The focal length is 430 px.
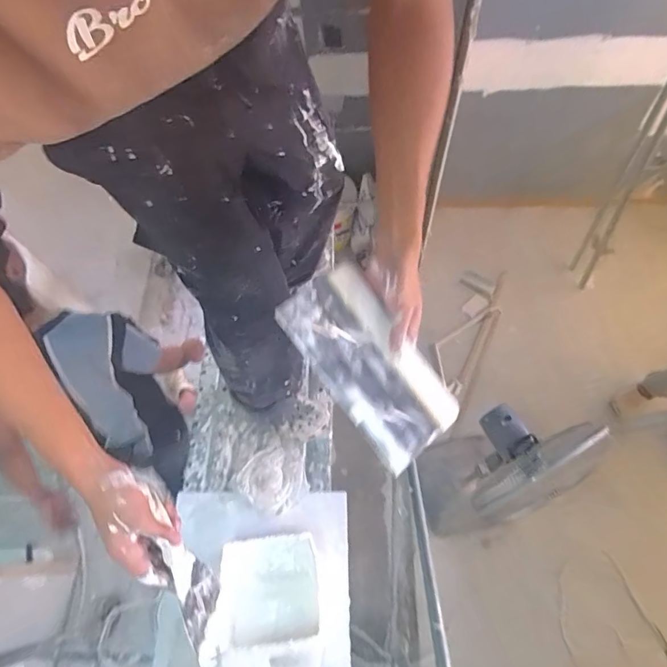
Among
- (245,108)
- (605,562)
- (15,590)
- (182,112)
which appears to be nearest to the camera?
(182,112)

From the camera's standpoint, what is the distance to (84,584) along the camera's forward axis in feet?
5.67

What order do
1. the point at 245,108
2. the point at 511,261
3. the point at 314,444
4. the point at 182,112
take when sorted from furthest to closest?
the point at 511,261
the point at 314,444
the point at 245,108
the point at 182,112

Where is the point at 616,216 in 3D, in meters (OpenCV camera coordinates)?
(1.438, -0.594, 2.209)

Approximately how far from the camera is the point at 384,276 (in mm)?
546

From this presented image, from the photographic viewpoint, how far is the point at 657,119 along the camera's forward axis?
1.77 m

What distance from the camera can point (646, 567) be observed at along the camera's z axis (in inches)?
67.33

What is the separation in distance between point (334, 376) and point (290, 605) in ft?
2.15

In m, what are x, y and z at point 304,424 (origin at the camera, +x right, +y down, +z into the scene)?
(-0.075, 0.235, 1.117)

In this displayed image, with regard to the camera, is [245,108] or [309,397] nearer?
[245,108]

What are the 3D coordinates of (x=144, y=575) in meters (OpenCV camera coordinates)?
(-0.222, 0.284, 0.510)

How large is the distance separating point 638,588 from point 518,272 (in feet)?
4.81

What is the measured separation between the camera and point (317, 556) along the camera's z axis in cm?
98.1

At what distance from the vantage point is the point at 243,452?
1130mm

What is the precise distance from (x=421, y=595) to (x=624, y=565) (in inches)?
32.32

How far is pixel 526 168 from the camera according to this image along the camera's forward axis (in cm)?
214.9

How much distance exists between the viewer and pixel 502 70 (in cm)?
197.4

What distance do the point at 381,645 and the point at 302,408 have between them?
1.07m

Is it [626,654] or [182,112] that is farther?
[626,654]

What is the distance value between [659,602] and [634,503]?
1.170 ft

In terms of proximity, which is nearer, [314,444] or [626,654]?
[314,444]

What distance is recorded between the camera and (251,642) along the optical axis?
2.851 feet

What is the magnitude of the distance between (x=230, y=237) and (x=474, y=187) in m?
2.02
